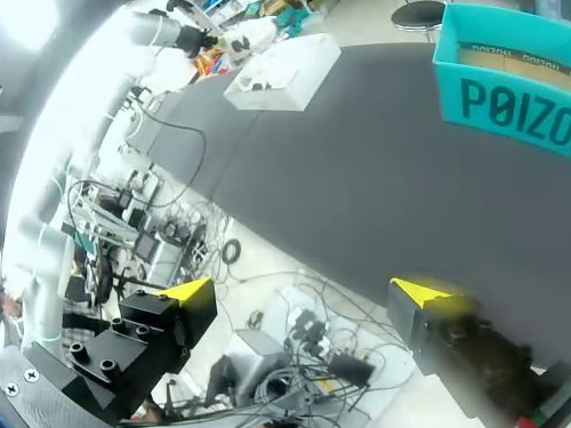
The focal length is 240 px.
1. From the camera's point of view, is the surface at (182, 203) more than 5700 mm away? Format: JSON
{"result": false}
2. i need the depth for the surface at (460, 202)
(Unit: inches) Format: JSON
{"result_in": 13.6}
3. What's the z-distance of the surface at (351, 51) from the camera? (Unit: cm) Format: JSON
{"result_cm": 65.9}
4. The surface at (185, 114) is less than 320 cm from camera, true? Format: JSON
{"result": true}
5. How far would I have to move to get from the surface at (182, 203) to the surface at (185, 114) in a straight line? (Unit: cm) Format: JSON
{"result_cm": 130.8}
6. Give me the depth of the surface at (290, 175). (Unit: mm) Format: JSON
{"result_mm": 610}
